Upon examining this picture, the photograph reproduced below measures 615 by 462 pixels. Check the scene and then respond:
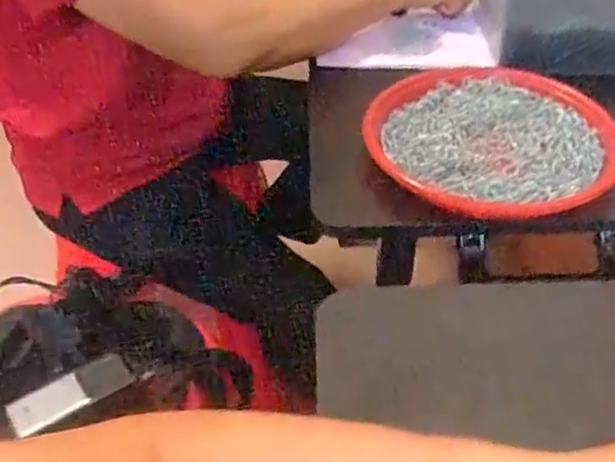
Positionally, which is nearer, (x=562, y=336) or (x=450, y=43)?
(x=562, y=336)

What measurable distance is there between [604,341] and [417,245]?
193 millimetres

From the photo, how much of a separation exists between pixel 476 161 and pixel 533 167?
0.173 ft

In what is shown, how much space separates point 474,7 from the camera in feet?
2.831

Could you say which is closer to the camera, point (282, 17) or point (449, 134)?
point (449, 134)

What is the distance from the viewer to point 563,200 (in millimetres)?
563

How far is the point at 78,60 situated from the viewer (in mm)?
636

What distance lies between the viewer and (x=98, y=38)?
0.637 meters

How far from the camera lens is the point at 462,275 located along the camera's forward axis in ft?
2.006

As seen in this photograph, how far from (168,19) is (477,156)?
41.7 centimetres

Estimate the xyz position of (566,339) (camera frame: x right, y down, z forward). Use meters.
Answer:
(0.242, 0.101, 0.603)

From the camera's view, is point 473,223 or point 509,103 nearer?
point 473,223

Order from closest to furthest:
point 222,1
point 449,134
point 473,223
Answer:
point 473,223
point 449,134
point 222,1

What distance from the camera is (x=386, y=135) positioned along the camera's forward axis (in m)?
0.652

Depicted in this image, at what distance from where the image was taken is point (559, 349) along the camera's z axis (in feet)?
1.994

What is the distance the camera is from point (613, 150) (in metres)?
0.613

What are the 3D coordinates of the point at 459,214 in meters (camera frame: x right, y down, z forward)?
(0.134, -0.015, 0.570)

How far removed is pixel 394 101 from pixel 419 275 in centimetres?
19.4

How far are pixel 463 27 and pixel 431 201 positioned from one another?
1.338 ft

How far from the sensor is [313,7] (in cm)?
79.6

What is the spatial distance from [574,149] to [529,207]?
108 millimetres

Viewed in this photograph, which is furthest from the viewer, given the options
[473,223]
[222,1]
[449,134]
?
[222,1]

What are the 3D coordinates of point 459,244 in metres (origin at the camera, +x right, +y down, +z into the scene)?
(0.139, 0.012, 0.592)
